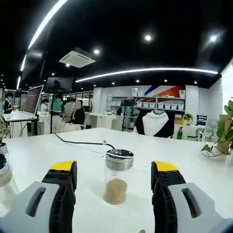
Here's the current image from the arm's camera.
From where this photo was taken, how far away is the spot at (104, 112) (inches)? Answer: 168.7 inches.
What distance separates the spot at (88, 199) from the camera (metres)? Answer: 0.173 metres.
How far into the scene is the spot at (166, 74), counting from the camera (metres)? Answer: 4.165 metres.
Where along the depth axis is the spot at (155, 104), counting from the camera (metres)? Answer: 4.710 metres.
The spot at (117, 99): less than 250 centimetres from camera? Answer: No.
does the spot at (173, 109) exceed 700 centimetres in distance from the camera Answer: No.
